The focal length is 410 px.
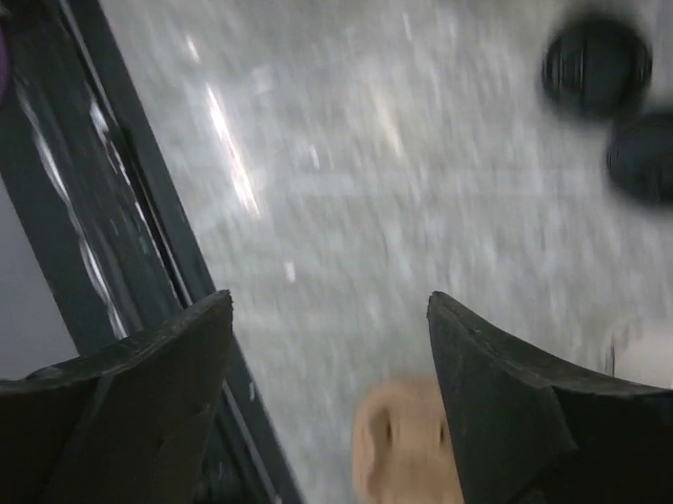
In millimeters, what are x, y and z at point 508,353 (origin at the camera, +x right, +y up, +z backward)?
(36, -22, -89)

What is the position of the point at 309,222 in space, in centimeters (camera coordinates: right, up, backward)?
(-3.2, 2.5, -38.0)

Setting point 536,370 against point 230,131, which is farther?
point 230,131

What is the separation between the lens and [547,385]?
0.221 ft

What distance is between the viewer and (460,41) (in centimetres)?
36.4

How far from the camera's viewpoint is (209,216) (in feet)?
1.272

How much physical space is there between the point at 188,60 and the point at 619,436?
0.430m

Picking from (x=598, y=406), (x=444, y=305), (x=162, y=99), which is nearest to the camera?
(x=598, y=406)

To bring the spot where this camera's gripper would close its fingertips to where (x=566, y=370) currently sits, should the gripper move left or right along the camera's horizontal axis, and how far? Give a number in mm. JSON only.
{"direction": "right", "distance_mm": 49}

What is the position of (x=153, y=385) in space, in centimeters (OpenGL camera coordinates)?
(-3.9, -2.8, -8.5)

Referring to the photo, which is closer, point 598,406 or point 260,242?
point 598,406

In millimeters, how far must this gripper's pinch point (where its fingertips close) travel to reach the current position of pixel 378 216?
233

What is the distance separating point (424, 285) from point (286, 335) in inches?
5.32

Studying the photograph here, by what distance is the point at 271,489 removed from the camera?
39.7cm

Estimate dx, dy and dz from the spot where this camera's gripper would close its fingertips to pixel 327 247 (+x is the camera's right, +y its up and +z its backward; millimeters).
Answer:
(-10, 21, -230)

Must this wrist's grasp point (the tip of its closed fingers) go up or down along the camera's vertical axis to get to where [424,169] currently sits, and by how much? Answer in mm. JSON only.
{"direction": "up", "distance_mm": 90}

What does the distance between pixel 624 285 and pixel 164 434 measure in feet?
1.286

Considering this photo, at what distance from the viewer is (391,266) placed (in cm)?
37.5

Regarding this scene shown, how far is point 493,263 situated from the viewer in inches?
14.47

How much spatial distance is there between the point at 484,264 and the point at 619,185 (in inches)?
5.16

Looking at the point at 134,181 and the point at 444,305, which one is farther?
the point at 134,181

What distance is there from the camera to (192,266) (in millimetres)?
391

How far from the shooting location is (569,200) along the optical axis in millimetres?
361

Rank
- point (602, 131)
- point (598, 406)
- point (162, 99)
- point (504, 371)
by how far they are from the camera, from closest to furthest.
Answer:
1. point (598, 406)
2. point (504, 371)
3. point (602, 131)
4. point (162, 99)

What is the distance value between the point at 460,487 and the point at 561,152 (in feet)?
1.102

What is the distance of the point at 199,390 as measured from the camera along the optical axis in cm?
10.9

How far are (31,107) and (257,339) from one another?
31.2 centimetres
